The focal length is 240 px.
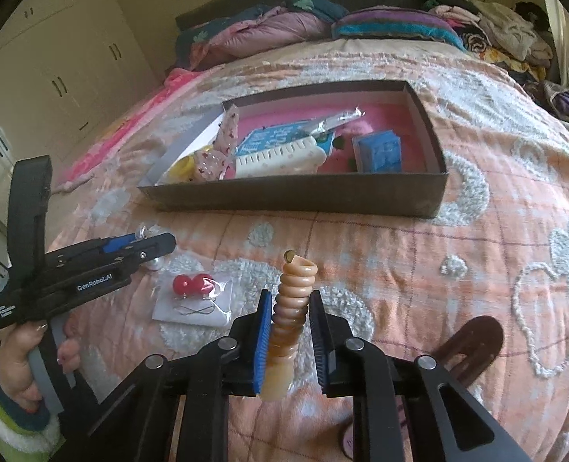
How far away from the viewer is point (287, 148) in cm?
18.9

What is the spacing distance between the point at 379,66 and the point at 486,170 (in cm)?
43.2

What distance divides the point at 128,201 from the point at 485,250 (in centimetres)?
42.2

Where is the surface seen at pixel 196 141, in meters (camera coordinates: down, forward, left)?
(-0.133, 0.323, 0.132)

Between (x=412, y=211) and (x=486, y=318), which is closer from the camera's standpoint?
(x=486, y=318)

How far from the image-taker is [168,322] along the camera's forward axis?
16.6 centimetres

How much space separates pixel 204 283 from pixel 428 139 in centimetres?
22.2

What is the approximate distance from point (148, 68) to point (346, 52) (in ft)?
8.91

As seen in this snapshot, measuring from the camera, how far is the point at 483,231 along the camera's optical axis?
5.25 inches

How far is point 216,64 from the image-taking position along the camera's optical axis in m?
1.09

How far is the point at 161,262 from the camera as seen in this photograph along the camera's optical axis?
0.670 feet

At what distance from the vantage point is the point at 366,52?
0.54m

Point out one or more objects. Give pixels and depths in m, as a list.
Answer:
- white comb [280, 160]: 0.184 m
- blue box [377, 151]: 0.156 m
- amber ribbed hair clip [292, 306]: 0.110 m
- dark brown hair clip [471, 343]: 0.090 m

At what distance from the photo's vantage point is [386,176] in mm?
142

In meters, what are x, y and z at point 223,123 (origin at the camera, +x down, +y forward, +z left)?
(-0.107, 0.215, 0.060)

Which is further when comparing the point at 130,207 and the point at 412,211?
the point at 130,207

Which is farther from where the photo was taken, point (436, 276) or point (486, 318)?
point (436, 276)

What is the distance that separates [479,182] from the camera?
157mm
